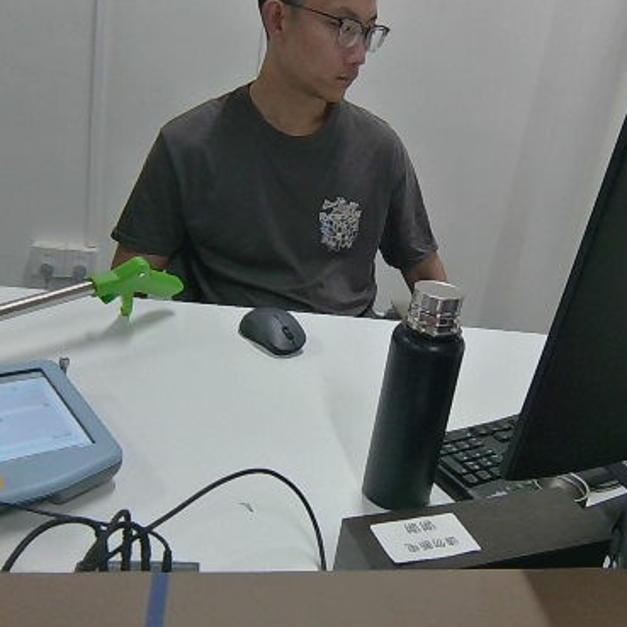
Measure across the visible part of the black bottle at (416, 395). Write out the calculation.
True span ≈ 6.6 cm
Edge pixels: (382, 389), (451, 403)
Span in the image = √((451 - 382)² + (403 - 389)²) = 70 px
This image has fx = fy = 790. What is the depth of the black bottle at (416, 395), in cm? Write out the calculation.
Distance = focal length · true span / span in the image = 790 · 6.6 / 70 = 74.5 cm
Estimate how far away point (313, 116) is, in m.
1.355
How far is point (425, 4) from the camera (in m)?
2.237
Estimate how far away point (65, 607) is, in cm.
45.6
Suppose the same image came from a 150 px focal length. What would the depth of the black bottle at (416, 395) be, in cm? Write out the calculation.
Distance = focal length · true span / span in the image = 150 · 6.6 / 70 = 14.1 cm
